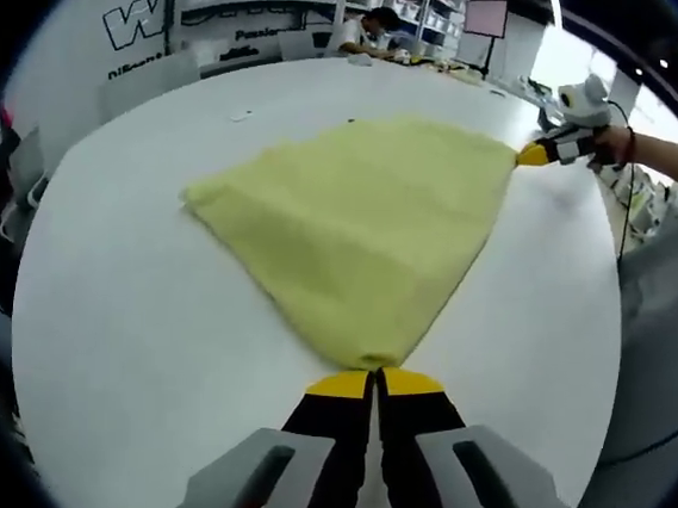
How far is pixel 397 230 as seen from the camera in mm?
184

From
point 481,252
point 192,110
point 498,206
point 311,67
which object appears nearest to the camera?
point 481,252

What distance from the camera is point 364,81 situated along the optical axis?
55.9 centimetres

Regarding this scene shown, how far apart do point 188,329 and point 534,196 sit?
397 millimetres

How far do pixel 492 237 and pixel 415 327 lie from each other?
0.410 feet

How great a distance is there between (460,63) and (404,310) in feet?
7.046

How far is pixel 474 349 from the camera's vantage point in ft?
0.431

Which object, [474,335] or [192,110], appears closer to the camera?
[474,335]

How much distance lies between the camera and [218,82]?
57.0 centimetres

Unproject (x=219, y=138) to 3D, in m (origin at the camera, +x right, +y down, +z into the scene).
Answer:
(-0.164, -0.154, 0.290)

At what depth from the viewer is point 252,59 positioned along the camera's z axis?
1471mm

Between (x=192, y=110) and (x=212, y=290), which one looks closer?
(x=212, y=290)

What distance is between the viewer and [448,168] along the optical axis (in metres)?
0.253

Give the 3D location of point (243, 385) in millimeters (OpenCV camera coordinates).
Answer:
(-52, 69, 114)

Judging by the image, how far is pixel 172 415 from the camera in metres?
0.096

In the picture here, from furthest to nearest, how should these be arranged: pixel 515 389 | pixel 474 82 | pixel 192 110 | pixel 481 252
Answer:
1. pixel 474 82
2. pixel 192 110
3. pixel 481 252
4. pixel 515 389

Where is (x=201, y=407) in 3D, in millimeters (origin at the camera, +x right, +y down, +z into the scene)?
(-76, 81, 103)

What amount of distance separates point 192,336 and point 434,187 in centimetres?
23.8

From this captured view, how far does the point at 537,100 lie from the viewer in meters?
1.973

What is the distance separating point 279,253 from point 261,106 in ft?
1.147

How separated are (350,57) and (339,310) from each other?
3.683 ft

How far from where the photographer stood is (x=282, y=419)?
10.5 centimetres

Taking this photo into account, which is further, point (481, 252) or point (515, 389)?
point (481, 252)
